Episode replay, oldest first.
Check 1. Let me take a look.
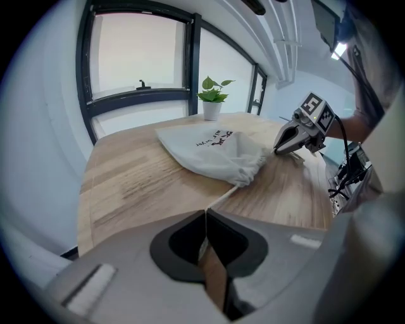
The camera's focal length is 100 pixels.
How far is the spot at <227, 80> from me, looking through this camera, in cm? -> Around 39.1 cm.
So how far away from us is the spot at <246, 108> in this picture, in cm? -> Around 185.4 cm.
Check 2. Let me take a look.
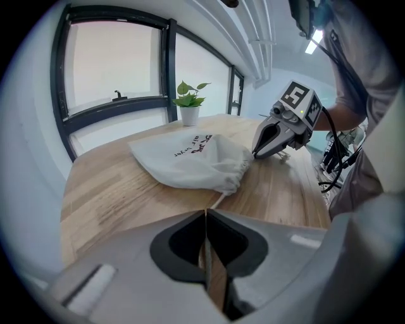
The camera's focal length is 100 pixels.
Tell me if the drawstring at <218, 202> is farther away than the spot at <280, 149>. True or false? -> False.
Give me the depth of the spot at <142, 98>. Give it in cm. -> Around 60.1 cm.
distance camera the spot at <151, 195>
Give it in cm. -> Around 12.9 cm.
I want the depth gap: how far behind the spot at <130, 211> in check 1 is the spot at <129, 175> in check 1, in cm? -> Around 4.9 cm.
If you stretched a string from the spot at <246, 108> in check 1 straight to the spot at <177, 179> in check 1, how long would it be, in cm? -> Around 234.2 cm.
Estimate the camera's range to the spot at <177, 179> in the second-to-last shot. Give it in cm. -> Around 15.1 cm.
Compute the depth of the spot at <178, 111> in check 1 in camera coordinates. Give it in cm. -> Around 86.4 cm.
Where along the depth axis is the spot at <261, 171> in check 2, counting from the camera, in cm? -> Around 18.1 cm.
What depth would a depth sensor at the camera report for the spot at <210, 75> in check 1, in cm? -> Around 85.2 cm.
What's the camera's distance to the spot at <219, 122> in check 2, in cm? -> Around 58.6 cm.
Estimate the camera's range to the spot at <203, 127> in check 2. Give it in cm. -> Around 46.6 cm.
